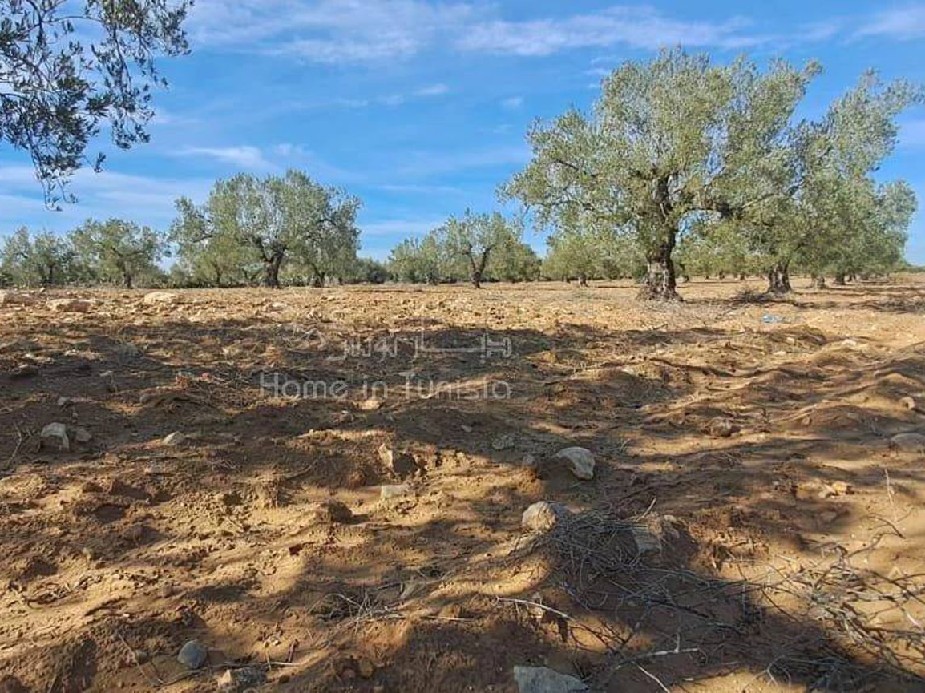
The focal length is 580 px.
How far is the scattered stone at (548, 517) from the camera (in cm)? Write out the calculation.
Edges: (521, 514), (569, 514)
Physical size: about 24.3 cm
Size in pixels = 569 - 521 = 48 px
Depth = focal length * physical size / size in pixels = 580 * 24.3 / 48 = 293.6 cm
